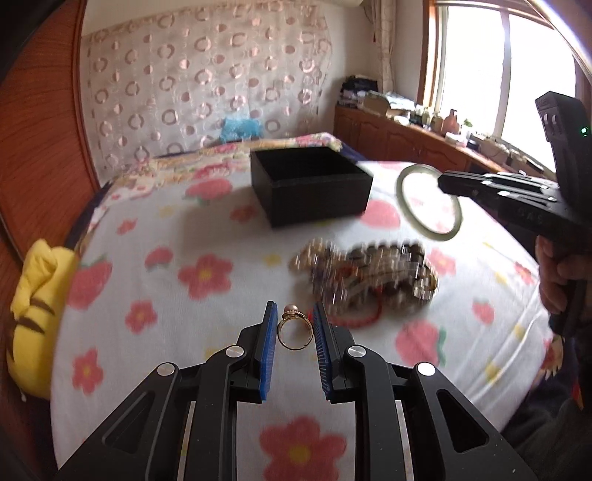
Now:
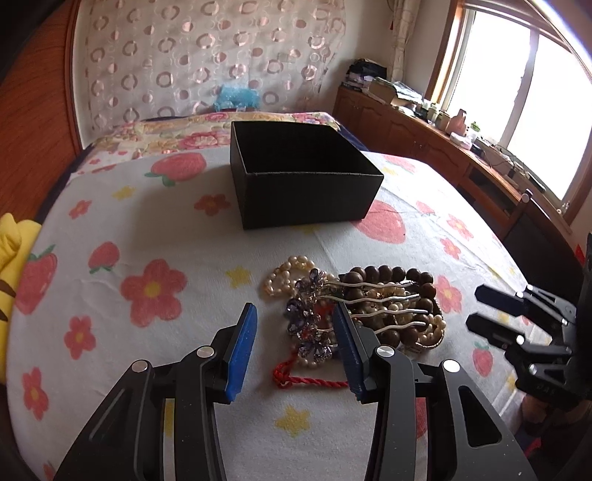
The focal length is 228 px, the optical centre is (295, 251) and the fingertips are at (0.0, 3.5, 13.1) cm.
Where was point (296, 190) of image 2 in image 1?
[309, 194]
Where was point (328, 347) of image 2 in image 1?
[344, 298]
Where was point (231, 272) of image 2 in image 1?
[266, 258]
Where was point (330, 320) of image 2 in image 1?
[343, 279]
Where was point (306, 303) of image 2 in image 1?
[324, 271]
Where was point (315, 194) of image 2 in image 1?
[323, 196]
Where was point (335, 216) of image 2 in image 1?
[341, 211]
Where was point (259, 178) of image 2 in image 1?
[281, 189]
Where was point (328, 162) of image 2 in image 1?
[331, 175]
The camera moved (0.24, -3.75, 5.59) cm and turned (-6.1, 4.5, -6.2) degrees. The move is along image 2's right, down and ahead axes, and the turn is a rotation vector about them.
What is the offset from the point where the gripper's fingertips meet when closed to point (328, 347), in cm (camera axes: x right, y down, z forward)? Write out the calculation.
Same point in image 1: (344, 298)
Lens distortion: too large to triangulate
Depth ≈ 12.8 cm
Right of the camera ≈ 2.0 cm
Down from the camera ≈ 5.8 cm
Offset = (right, down, depth) − fingertips = (2.0, 5.8, 12.8) − (0.0, 3.5, 13.1) = (2.0, 2.3, -0.3) cm
Between the fingers? no
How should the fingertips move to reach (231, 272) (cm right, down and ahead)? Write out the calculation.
Same point in image 1: (266, 258)
Lens distortion: small
Corrected for the turn = (266, 258) rotated by (6.1, -4.5, 6.2) degrees = (248, 229)
Parallax in y = 229 − 272 = -43 px
Pixels from centre = 229 − 251 = -22 px
Depth = (focal length × move down − pixels from centre × move ahead) ÷ parallax = (228 × (-3.75) − (-22) × 5.59) ÷ (-43) = (-855 − (-122.98)) ÷ (-43) = -732.02 ÷ (-43) = 17.0 cm
Right of the camera ≈ -5.0 cm
Down from the camera ≈ 1.6 cm
Offset = (right, down, depth) − fingertips = (-5.0, 1.6, 17.0) − (0.0, 3.5, 13.1) = (-5.0, -1.9, 3.9) cm
Between the fingers? no
